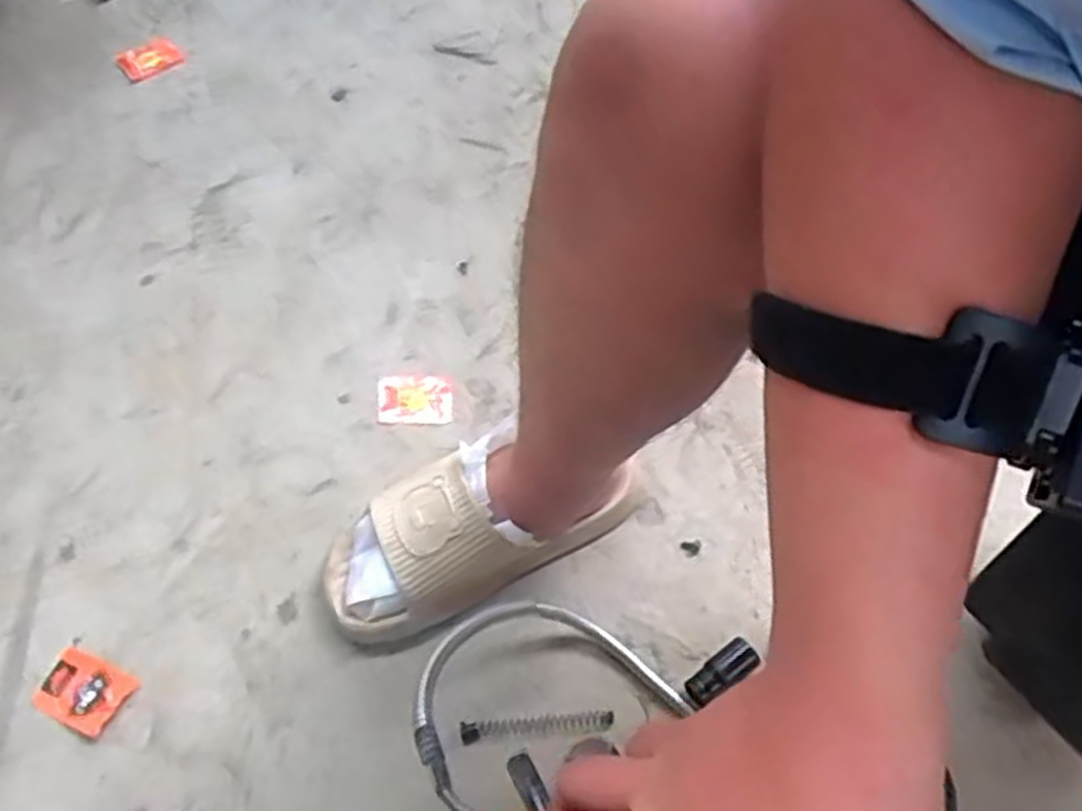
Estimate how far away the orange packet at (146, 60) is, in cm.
103.2
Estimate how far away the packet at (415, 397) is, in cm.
82.2
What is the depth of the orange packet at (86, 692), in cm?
70.4
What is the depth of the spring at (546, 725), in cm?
68.6
